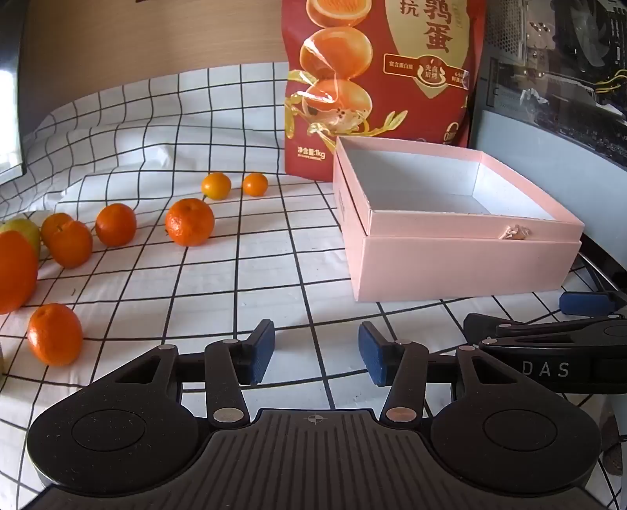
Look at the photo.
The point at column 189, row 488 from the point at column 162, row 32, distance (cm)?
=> 49.5 cm
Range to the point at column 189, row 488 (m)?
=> 0.036 m
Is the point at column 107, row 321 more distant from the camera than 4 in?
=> Yes
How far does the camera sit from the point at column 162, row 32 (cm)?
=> 29.2 cm
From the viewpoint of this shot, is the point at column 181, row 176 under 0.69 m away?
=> Yes
